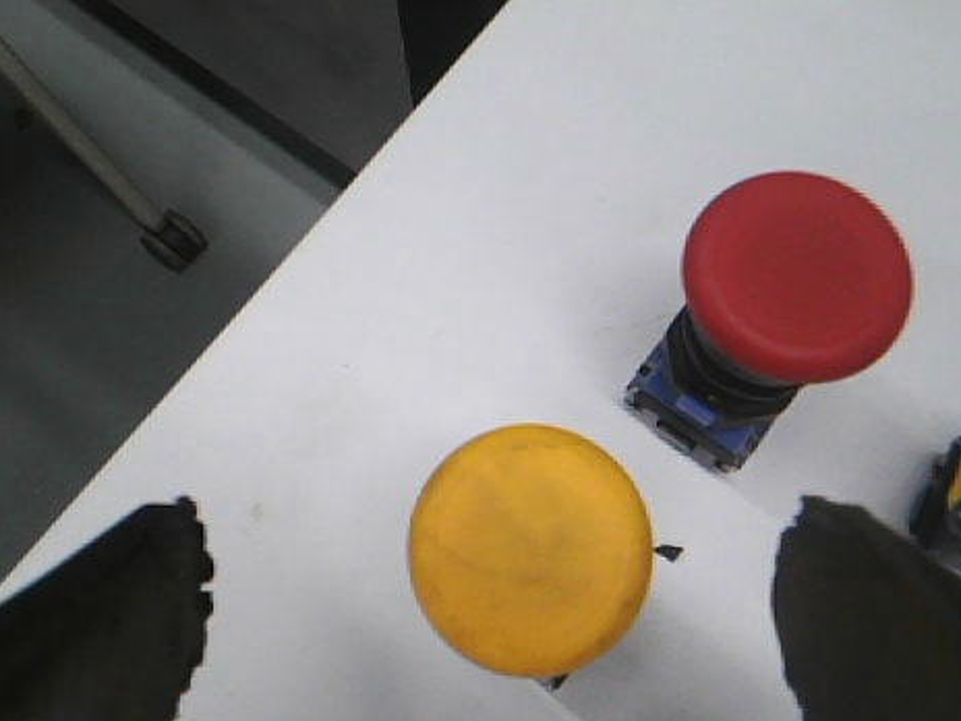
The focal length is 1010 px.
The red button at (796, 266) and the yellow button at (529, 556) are 7 cm apart.
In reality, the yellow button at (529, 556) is 4 cm wide.
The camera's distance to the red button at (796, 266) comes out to 17 cm.
